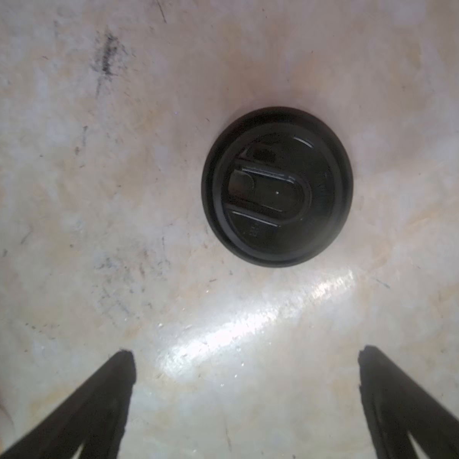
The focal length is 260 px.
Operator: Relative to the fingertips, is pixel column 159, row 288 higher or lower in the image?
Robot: higher
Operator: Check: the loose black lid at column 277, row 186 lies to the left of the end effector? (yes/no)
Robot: no
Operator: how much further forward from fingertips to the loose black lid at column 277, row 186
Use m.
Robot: 0.075 m
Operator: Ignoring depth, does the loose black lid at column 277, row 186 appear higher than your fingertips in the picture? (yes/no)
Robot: yes
